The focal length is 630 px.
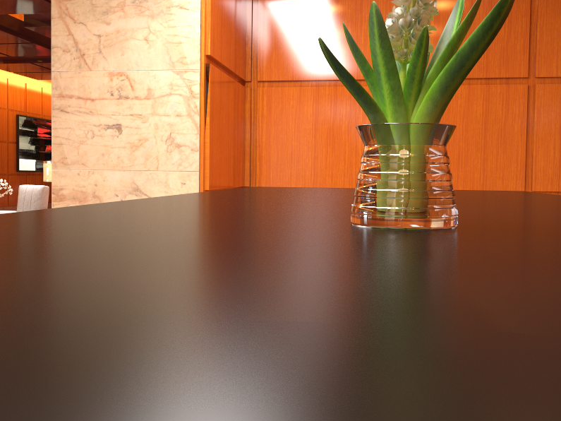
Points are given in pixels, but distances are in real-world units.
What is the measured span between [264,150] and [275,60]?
683 millimetres

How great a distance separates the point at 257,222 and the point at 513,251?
0.28m

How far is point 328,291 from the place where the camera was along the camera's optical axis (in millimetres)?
279

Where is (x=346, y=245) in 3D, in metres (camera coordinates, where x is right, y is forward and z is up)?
(0.05, 0.46, -0.03)

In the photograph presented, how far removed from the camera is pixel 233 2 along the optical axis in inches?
167

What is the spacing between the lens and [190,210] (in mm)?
828

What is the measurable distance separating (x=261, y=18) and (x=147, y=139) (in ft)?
5.11

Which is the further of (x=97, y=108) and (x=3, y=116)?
(x=3, y=116)

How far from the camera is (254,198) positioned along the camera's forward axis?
4.03 feet

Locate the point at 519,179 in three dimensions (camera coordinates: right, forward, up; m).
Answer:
(1.70, 4.49, 0.22)

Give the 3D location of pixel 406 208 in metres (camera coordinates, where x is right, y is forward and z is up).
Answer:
(0.12, 0.59, 0.00)

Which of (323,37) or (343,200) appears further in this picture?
(323,37)

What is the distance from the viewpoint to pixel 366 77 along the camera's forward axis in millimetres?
626

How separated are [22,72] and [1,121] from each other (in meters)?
2.23

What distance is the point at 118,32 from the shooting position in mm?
3694

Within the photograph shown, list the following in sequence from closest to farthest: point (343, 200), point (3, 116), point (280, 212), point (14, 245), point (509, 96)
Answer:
point (14, 245)
point (280, 212)
point (343, 200)
point (509, 96)
point (3, 116)

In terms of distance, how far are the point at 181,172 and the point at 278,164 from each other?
1195mm

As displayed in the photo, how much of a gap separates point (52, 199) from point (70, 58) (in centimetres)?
86

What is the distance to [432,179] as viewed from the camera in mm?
599

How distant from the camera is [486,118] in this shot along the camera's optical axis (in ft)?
14.8

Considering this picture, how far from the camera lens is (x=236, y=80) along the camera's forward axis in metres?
4.51

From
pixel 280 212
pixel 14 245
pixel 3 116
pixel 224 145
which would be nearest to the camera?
pixel 14 245
